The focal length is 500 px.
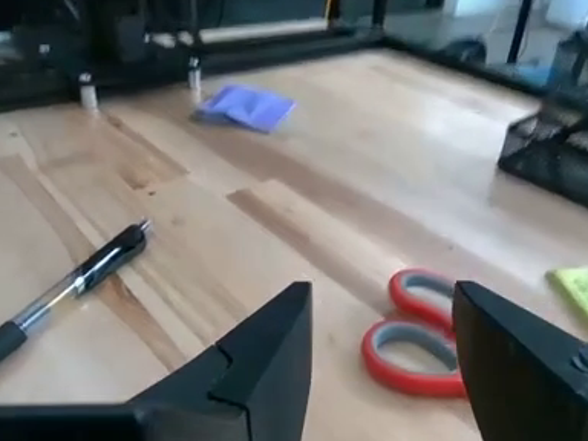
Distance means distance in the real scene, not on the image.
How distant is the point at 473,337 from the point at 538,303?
0.645ft

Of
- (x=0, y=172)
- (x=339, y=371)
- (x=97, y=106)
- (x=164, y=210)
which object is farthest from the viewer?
(x=97, y=106)

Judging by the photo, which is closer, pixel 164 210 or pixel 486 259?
pixel 486 259

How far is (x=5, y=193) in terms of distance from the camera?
1.094ft

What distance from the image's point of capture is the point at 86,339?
23.2 centimetres

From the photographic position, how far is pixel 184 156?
0.389 meters

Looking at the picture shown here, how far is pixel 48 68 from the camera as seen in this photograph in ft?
1.541

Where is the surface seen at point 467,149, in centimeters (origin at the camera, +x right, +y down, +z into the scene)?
(15.4, -6.3, 42.5)

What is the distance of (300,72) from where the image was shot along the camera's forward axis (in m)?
0.587

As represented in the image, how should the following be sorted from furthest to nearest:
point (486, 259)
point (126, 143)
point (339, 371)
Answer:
1. point (126, 143)
2. point (486, 259)
3. point (339, 371)

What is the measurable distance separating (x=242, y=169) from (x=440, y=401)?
22.9 cm

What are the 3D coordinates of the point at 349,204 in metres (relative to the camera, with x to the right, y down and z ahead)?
(0.039, -0.011, 0.340)

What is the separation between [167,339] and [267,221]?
0.355 feet

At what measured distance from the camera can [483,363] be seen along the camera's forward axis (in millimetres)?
86

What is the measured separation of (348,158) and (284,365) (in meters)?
0.337

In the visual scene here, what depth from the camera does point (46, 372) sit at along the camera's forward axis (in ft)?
0.711

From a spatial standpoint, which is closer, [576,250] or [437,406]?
[437,406]

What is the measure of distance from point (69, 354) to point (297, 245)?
0.131 meters

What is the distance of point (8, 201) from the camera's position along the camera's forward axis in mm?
327

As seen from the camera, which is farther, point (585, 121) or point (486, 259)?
point (585, 121)

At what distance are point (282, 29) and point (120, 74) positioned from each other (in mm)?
335

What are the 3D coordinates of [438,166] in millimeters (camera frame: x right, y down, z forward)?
(119, -45, 396)

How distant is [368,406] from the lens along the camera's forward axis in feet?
0.668
